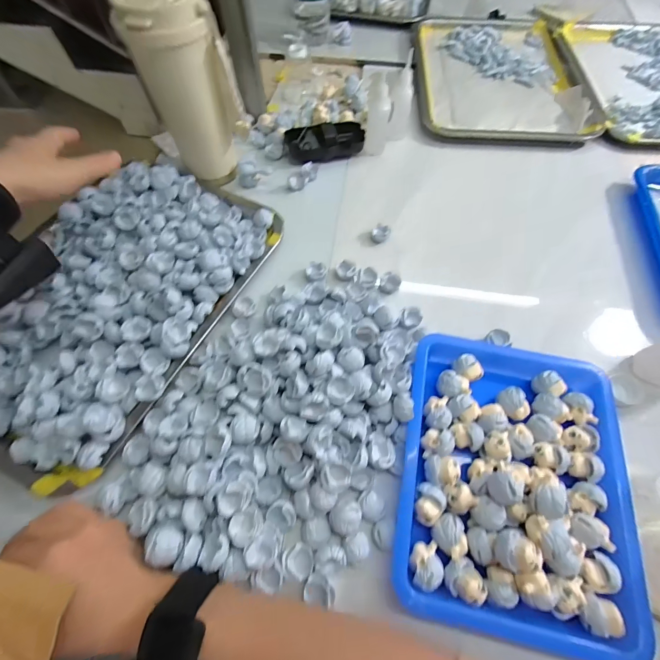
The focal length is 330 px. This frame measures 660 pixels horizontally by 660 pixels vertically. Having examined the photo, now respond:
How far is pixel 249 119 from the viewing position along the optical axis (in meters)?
0.49

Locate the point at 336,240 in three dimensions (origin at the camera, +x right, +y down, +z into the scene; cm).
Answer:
(0.8, -11.2, 41.5)

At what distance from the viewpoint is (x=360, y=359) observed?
0.977 ft

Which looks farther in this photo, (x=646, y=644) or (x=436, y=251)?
(x=436, y=251)

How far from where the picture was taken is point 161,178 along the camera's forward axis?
0.41 meters

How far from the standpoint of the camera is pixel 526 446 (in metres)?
0.27

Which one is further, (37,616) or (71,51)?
(71,51)

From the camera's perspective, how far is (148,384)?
11.77 inches

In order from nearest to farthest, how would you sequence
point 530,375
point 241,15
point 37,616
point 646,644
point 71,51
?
1. point 37,616
2. point 646,644
3. point 530,375
4. point 241,15
5. point 71,51

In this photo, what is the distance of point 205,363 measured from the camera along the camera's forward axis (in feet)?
1.07

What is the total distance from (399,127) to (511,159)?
0.536 feet

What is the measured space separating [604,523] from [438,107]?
58.4 centimetres

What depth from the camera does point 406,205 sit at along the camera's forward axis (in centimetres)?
43.6

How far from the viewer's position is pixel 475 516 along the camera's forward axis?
0.26 metres

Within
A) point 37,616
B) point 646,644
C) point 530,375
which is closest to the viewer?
point 37,616

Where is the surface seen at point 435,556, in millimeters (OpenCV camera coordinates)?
(78, 168, 247)

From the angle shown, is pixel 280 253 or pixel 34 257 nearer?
pixel 34 257

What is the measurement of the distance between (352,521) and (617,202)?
19.67 inches

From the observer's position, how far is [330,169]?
46.3 cm

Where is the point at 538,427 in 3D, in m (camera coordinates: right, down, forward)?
(0.179, 0.084, 0.286)

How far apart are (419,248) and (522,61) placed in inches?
17.75

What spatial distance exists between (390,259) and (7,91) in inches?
103.57

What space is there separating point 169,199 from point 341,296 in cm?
24.2
